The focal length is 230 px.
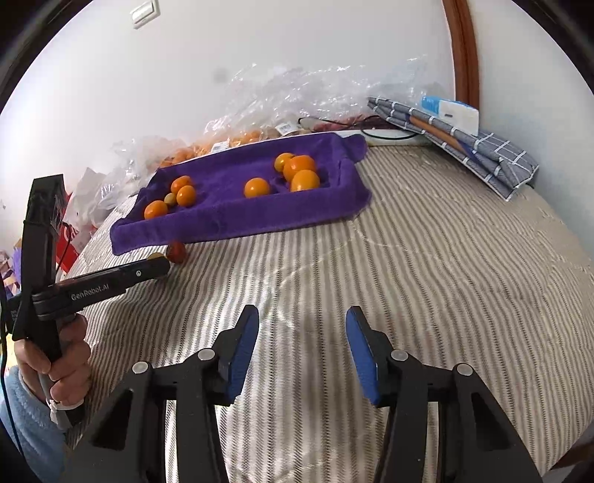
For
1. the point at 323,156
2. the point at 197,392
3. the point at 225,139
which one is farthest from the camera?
the point at 225,139

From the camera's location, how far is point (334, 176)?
10.36 inches

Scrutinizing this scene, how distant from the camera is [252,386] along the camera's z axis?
0.417 feet

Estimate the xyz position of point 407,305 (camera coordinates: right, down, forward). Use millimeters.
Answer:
(76, 38, 150)

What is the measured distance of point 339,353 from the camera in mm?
135

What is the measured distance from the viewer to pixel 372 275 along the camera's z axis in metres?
0.176

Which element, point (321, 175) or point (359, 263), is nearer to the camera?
point (359, 263)

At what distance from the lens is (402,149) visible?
35.1 cm

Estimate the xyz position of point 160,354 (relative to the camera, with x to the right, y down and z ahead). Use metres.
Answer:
(-0.117, 0.084, 0.150)

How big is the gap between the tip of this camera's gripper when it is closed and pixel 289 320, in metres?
0.035

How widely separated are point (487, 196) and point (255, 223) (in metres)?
0.298

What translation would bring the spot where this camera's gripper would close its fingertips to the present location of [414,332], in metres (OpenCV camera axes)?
(0.075, 0.017, 0.005)

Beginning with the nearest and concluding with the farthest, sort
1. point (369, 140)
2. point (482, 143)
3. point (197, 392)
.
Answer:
point (197, 392) → point (482, 143) → point (369, 140)

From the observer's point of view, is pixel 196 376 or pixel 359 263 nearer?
pixel 196 376

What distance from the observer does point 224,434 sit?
10.4cm

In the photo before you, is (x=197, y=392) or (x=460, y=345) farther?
(x=460, y=345)

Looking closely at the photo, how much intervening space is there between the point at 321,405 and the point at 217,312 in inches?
4.28

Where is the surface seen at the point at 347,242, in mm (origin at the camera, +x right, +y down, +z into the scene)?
(42, -10, 207)

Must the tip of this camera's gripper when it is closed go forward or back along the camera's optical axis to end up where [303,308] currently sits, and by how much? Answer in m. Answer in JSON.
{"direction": "forward", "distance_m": 0.036}

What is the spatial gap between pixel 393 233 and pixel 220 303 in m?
0.169

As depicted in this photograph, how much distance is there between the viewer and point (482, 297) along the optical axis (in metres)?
0.136

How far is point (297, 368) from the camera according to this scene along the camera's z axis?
0.437ft

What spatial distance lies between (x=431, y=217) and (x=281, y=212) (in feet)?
0.515

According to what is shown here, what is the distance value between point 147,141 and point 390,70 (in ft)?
1.932

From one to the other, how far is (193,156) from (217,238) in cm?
36.4

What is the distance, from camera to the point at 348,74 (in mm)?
377

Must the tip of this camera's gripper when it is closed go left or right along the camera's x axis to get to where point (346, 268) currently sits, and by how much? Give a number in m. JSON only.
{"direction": "right", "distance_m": 0.036}
